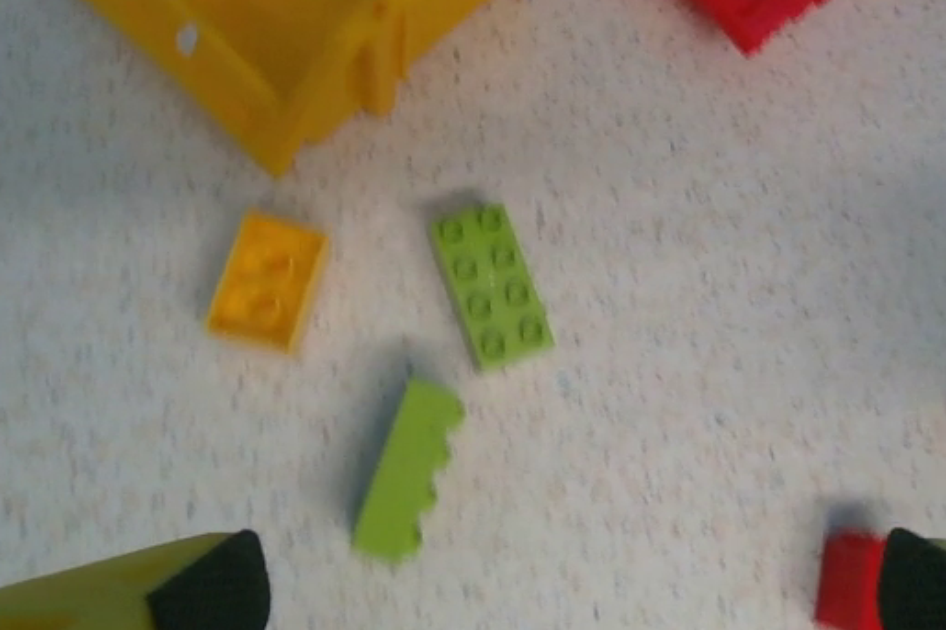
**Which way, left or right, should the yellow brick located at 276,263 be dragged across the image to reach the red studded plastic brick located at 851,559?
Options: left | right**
right

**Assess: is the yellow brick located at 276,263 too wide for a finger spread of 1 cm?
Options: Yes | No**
Yes

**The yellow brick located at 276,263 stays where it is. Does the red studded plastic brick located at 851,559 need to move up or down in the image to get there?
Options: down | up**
up

